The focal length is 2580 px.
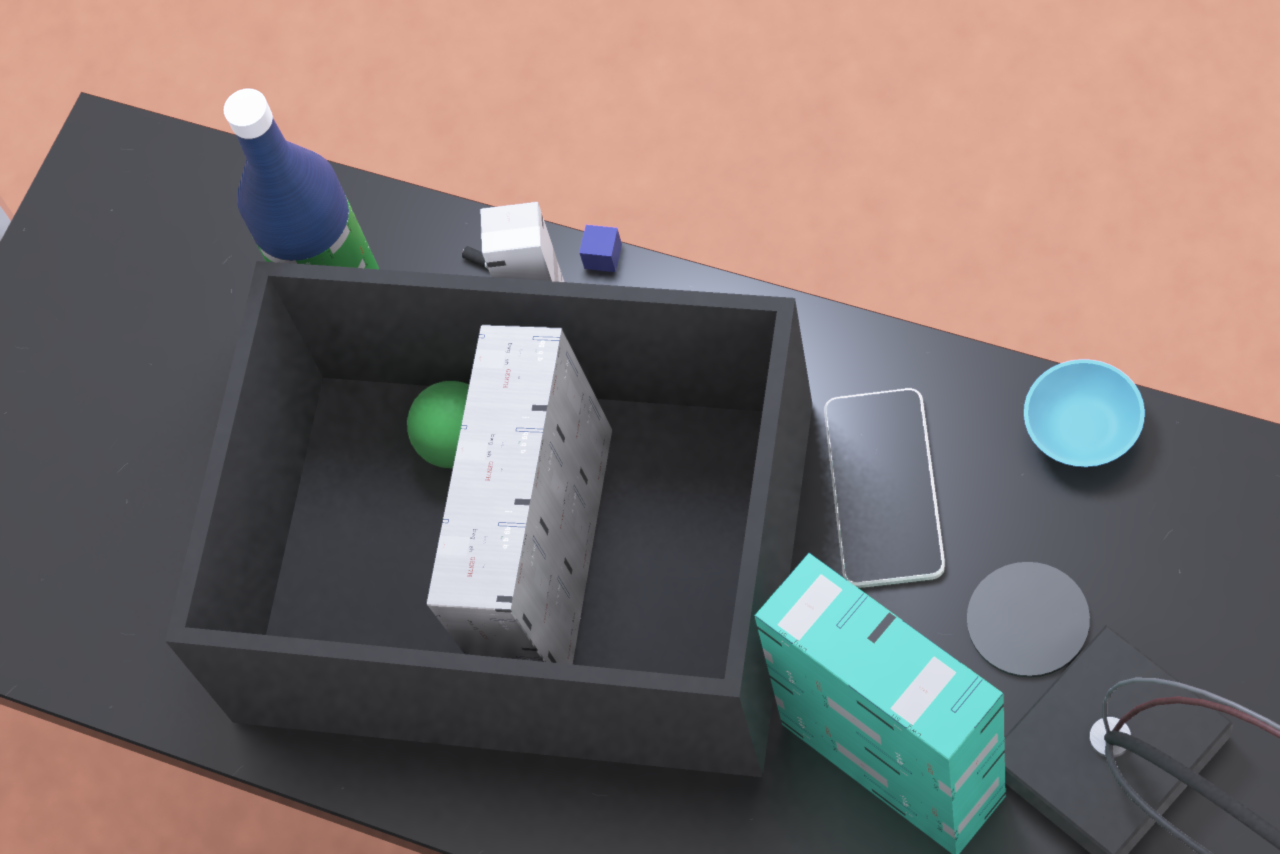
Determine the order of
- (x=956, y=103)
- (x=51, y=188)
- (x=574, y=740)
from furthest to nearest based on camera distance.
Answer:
1. (x=956, y=103)
2. (x=51, y=188)
3. (x=574, y=740)

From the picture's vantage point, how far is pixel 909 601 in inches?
74.64

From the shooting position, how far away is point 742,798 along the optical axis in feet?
6.062

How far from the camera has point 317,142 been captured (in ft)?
9.987

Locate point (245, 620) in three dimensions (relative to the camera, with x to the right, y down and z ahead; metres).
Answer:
(-0.291, 0.143, 1.901)

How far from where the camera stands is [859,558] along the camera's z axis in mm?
1907

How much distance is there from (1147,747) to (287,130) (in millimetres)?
1645

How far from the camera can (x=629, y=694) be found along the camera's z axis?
172.9 centimetres

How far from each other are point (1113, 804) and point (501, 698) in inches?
16.84

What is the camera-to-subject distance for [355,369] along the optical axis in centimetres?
201.7

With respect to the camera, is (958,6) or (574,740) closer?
(574,740)

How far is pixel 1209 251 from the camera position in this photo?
282.6cm

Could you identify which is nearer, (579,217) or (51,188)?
(51,188)

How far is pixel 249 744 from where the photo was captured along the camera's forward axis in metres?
1.916

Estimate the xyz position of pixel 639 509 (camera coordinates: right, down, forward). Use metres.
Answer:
(0.000, 0.063, 1.954)

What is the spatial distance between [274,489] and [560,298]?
0.274 m

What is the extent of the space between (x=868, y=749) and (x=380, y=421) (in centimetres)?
50.2
